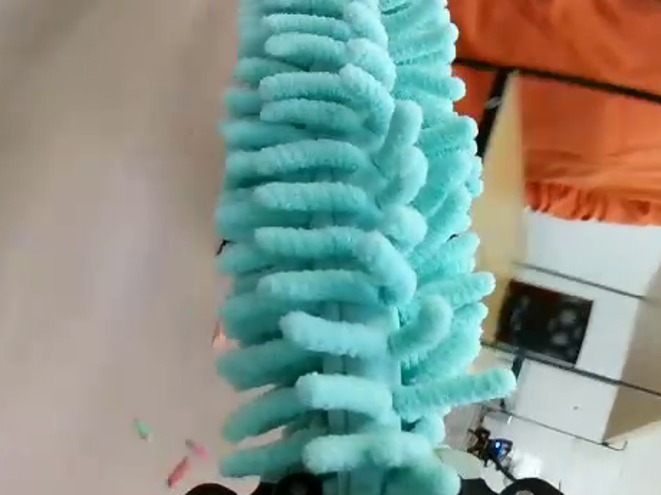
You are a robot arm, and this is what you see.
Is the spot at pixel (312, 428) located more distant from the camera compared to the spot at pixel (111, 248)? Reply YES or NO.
NO
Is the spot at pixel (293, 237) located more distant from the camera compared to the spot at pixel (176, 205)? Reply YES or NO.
NO
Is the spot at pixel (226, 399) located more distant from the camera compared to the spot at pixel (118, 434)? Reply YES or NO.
YES
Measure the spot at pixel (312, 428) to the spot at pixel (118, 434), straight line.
It's about 0.270 m.
